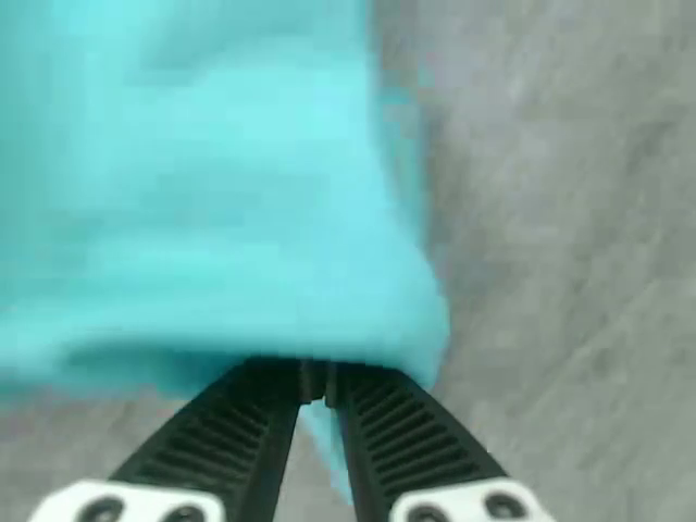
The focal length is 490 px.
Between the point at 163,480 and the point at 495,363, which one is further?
the point at 495,363

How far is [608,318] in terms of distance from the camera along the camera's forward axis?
155 mm

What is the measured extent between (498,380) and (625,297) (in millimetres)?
47

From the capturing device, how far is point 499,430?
0.162 metres

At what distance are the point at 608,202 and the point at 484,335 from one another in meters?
0.054

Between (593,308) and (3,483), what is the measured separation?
0.192 metres

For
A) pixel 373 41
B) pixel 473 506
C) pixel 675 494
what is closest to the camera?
pixel 473 506

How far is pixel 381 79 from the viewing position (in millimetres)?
131

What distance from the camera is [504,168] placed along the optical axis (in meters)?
0.141

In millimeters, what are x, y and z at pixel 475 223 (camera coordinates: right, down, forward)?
(34, -11, 144)

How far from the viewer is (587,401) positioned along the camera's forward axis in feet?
0.531

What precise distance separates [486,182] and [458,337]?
4.8 centimetres

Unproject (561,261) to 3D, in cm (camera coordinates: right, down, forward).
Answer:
(6.2, 0.0, 14.9)

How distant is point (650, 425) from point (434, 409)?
11.0cm

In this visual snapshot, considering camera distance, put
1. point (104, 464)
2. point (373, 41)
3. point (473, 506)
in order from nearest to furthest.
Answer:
point (473, 506) < point (373, 41) < point (104, 464)

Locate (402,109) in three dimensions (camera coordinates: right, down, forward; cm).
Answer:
(1.2, -4.1, 13.4)

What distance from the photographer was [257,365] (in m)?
0.112

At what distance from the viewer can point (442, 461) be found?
86mm

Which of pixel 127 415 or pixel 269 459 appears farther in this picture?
pixel 127 415

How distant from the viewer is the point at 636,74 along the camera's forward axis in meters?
0.137

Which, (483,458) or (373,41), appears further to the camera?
(373,41)

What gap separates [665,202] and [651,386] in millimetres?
61

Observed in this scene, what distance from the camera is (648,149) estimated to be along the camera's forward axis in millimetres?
143
